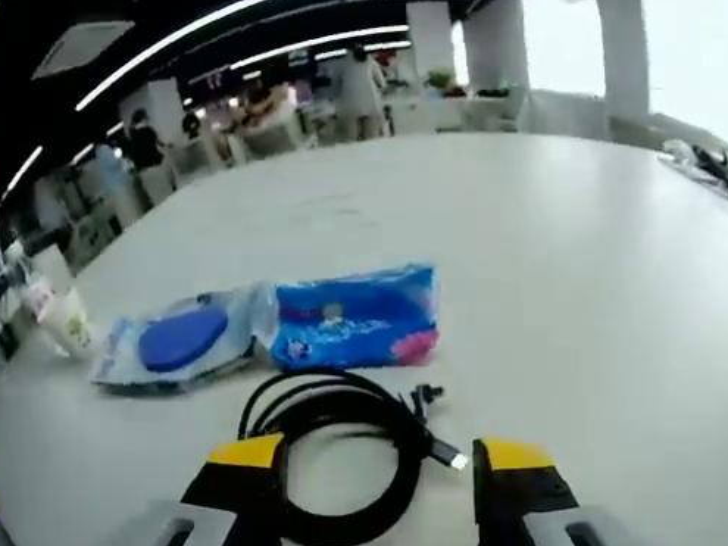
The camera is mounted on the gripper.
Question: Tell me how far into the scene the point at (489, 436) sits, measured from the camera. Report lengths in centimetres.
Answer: 15.5cm

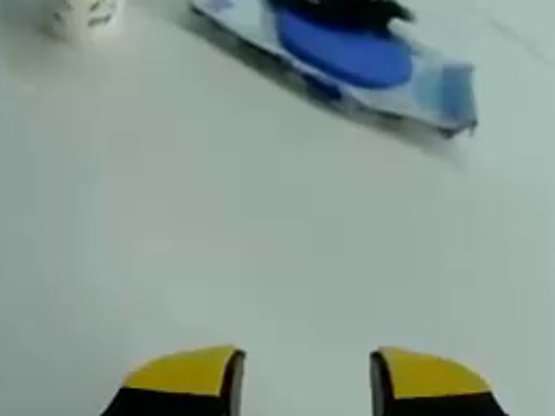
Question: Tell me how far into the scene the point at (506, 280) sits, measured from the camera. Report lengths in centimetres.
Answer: 23.4cm

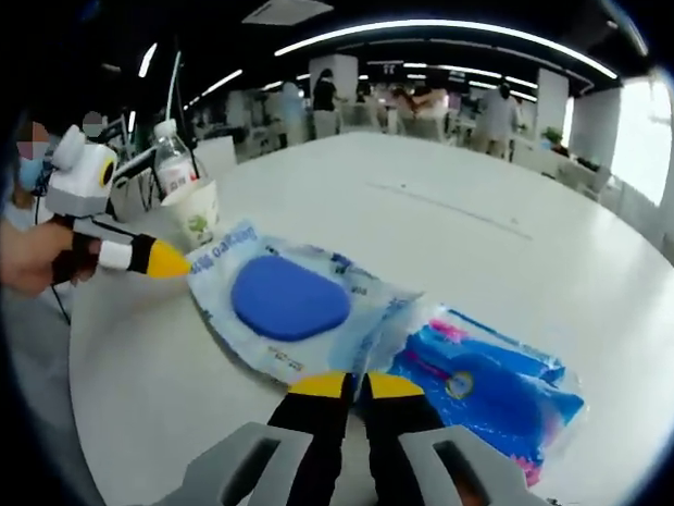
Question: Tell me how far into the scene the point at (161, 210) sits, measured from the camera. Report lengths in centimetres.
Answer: 42.3cm

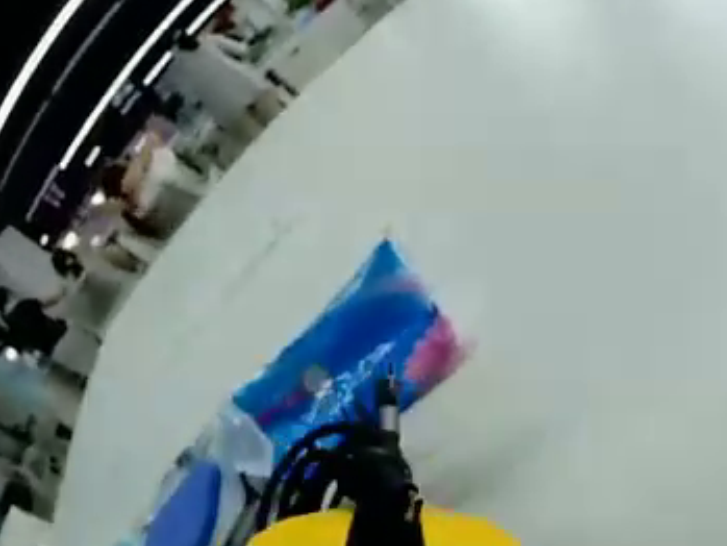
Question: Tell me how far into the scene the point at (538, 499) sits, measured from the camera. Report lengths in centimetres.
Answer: 13.3cm

